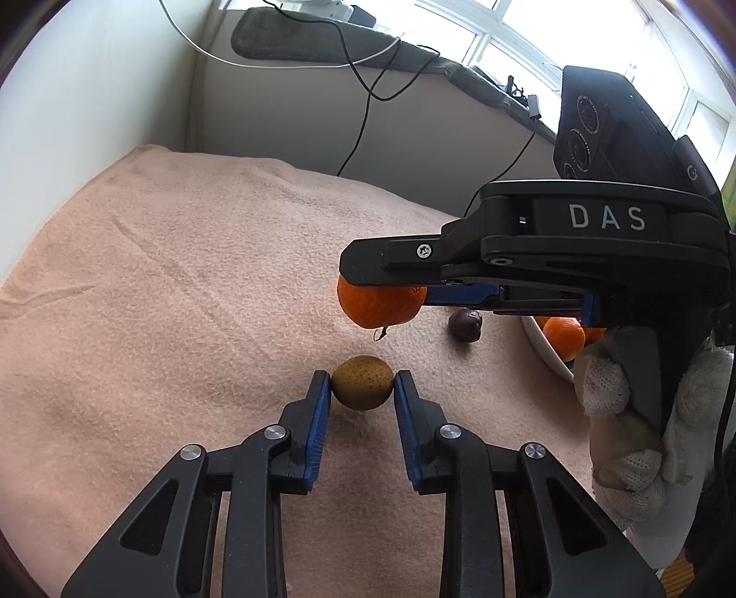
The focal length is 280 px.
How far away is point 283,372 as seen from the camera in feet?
0.422

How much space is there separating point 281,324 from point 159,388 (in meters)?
0.072

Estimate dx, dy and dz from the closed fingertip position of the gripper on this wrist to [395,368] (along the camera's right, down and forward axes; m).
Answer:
(0.018, 0.000, 0.023)

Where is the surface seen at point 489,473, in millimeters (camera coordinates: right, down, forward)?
(32, 43, 58)

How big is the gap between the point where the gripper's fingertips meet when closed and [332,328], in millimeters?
38

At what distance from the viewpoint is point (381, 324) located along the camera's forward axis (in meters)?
0.123

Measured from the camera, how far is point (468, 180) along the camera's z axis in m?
0.423

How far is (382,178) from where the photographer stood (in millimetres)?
415

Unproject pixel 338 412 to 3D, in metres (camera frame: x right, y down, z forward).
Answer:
(-0.011, 0.050, 0.126)

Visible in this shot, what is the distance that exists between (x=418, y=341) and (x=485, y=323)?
71 mm

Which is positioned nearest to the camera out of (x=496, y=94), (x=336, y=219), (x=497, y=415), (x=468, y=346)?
(x=497, y=415)

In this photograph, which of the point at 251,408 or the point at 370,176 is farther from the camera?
the point at 370,176

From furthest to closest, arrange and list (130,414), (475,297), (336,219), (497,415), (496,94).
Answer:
(496,94), (336,219), (497,415), (475,297), (130,414)

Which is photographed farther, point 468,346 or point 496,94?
point 496,94

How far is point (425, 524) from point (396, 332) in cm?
11.1

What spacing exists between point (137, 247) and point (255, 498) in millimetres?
171

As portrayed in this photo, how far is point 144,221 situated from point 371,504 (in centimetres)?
22.4

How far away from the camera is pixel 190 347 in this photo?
0.117 metres

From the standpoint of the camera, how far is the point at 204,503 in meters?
0.051

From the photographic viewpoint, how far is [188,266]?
0.146m

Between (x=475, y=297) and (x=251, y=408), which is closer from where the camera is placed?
(x=251, y=408)

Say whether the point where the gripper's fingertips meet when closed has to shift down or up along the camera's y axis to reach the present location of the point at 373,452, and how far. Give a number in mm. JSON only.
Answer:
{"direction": "down", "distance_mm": 32}

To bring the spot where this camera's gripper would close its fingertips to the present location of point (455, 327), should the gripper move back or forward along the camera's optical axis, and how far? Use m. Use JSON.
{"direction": "forward", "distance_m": 0.051}

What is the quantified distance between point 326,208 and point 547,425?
0.246 metres

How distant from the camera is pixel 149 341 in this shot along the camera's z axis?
109mm

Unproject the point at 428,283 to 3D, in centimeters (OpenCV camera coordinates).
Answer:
(2.3, -0.8, 9.6)

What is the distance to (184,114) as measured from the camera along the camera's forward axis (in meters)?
0.285
